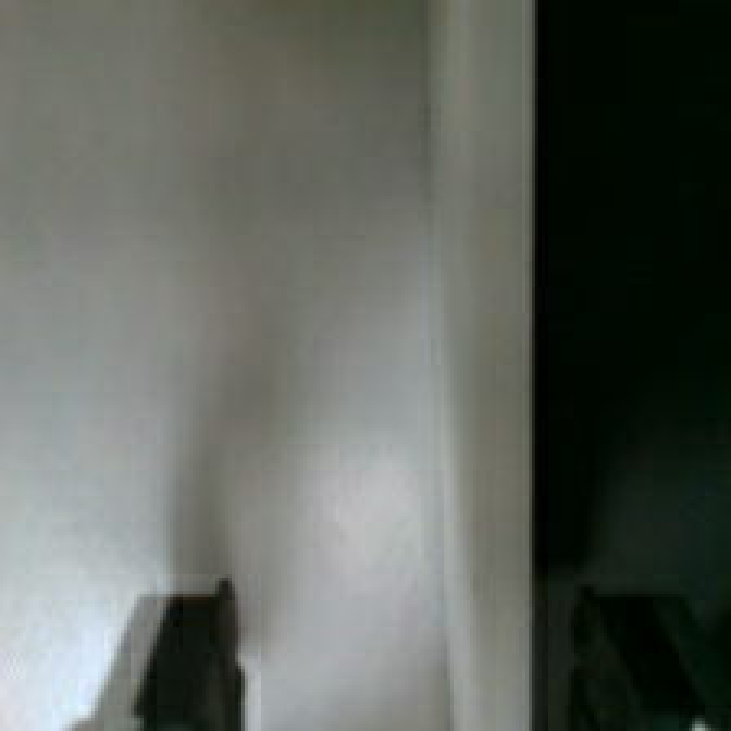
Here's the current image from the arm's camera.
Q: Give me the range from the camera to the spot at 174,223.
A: 7.2 centimetres
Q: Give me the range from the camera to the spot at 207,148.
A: 7.0 centimetres
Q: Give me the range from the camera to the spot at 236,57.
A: 7.0 centimetres
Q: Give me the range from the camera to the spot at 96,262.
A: 7.2 centimetres
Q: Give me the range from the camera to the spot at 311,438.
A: 7.9 centimetres
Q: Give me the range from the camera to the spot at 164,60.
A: 6.8 centimetres
